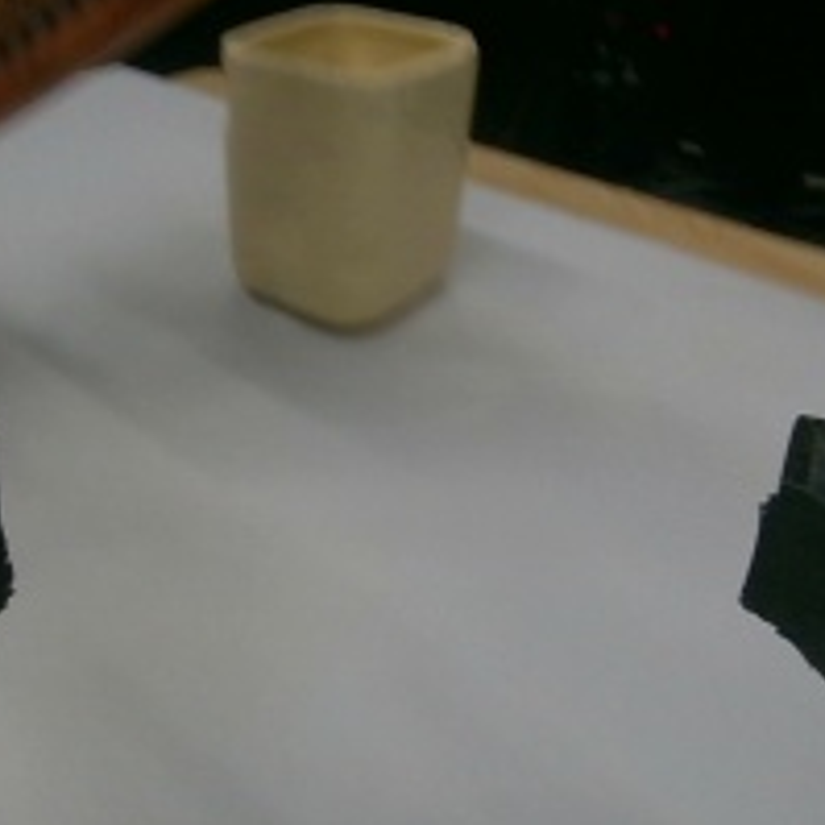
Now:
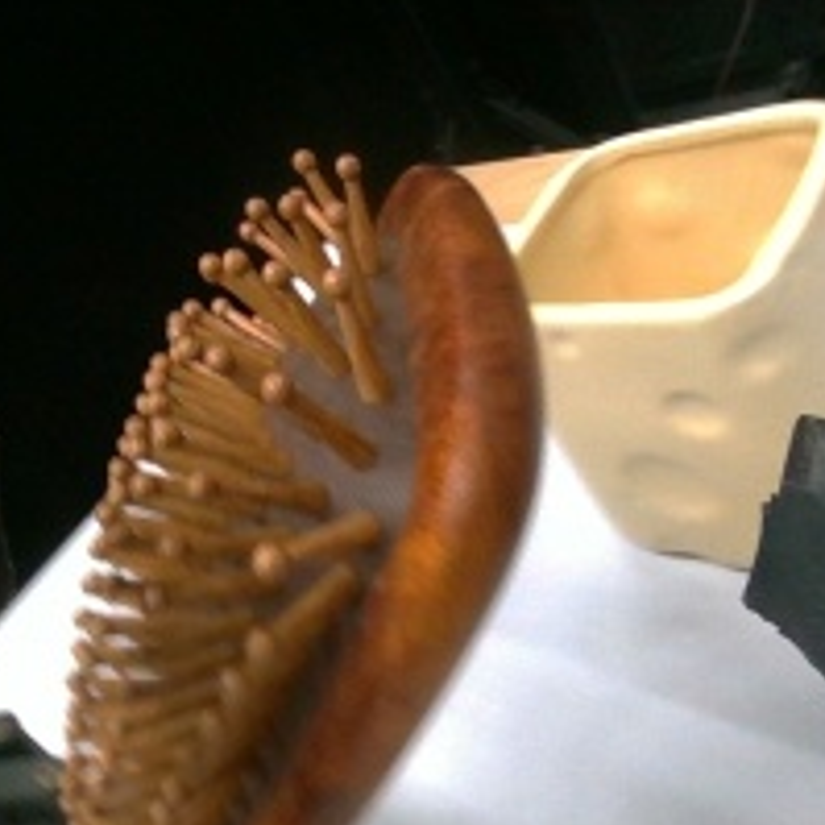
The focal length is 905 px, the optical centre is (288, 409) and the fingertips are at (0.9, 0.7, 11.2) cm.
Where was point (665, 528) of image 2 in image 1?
[268, 266]
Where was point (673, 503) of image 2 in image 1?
[280, 247]
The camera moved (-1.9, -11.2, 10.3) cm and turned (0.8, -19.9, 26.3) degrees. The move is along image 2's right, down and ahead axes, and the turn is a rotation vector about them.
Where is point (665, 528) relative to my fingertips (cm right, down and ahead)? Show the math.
Same point in image 1: (268, 266)
Lens distortion: small
Without the rotation = (268, 266) rotated by (-0.8, 19.9, -26.3) degrees = (518, 224)
Shift in y = 224 − 528 = -304 px
Pixels from centre = 224 − 409 = -185 px
Depth = (focal length × move down − pixels from centre × move ahead) ÷ shift = (905 × (-11.2) − (-185) × 10.3) ÷ (-304) = (-10136 − (-1905.5)) ÷ (-304) = -8230.5 ÷ (-304) = 27.1 cm
Right of the camera = (x − centre x) × depth ÷ focal length = (665 − 288) × 27.1 ÷ 905 = 11.3 cm
Down from the camera = (y − centre y) × depth ÷ focal length = (528 − 409) × 27.1 ÷ 905 = 3.6 cm
Offset = (right, down, depth) − fingertips = (11.3, 3.6, 27.1) − (0.9, 0.7, 11.2) = (10.4, 2.9, 15.9) cm
If I closed now, would that point be between the fingertips? no
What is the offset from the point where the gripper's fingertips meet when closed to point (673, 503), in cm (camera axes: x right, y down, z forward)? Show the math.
Same point in image 1: (280, 247)
Lens distortion: small
Without the rotation = (280, 247) rotated by (-0.8, 19.9, -26.3) degrees = (521, 201)
Shift in y = 201 − 503 = -302 px
Pixels from centre = 201 − 409 = -208 px
Depth = (focal length × move down − pixels from centre × move ahead) ÷ shift = (905 × (-11.2) − (-208) × 10.3) ÷ (-302) = (-10136 − (-2142.4)) ÷ (-302) = -7993.6 ÷ (-302) = 26.5 cm
Right of the camera = (x − centre x) × depth ÷ focal length = (673 − 288) × 26.5 ÷ 905 = 11.3 cm
Down from the camera = (y − centre y) × depth ÷ focal length = (503 − 409) × 26.5 ÷ 905 = 2.8 cm
Offset = (right, down, depth) − fingertips = (11.3, 2.8, 26.5) − (0.9, 0.7, 11.2) = (10.4, 2.1, 15.3) cm
If I closed now, would that point be between the fingertips? no
